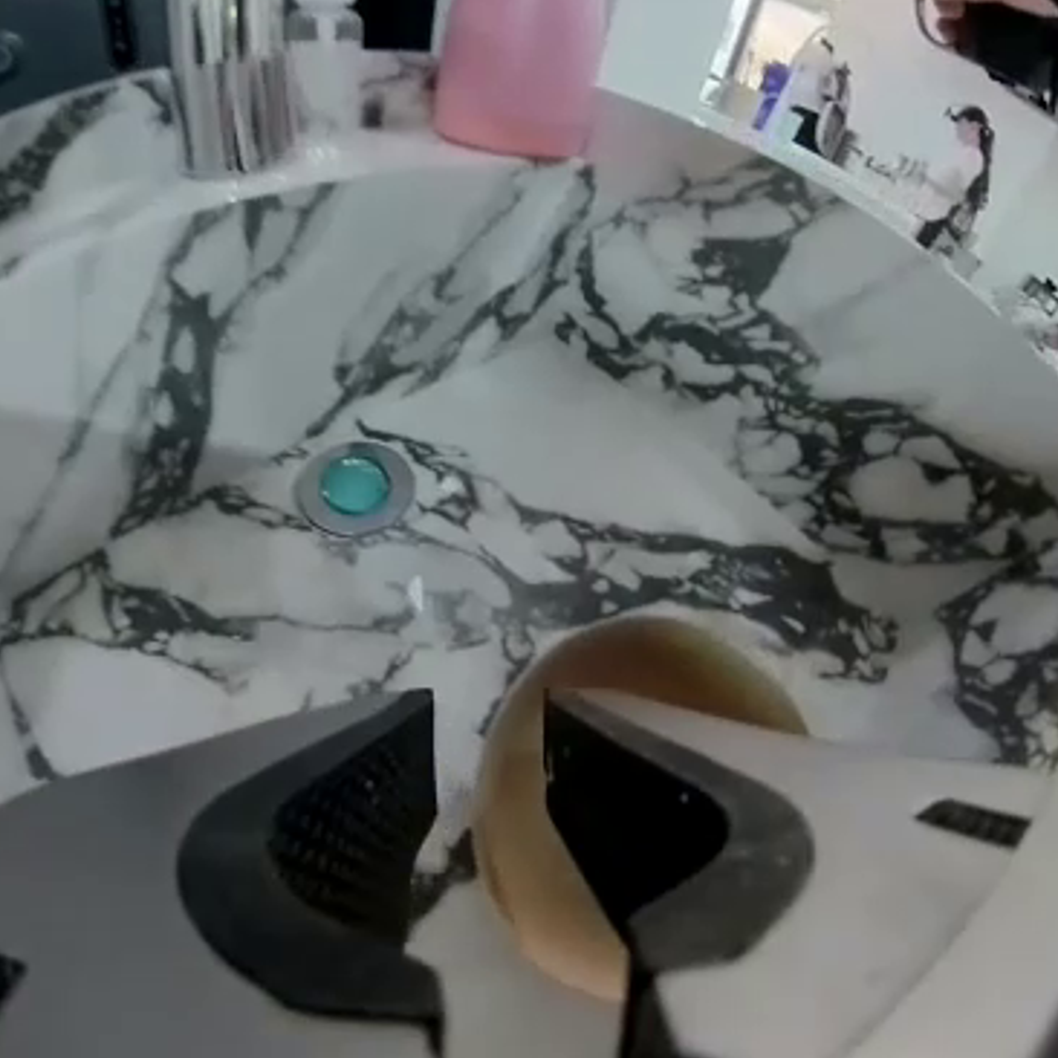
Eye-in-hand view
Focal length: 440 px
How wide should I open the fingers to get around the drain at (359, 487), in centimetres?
I'd put it at 5.9 cm.

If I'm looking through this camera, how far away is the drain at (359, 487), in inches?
About 8.6 in from the camera.

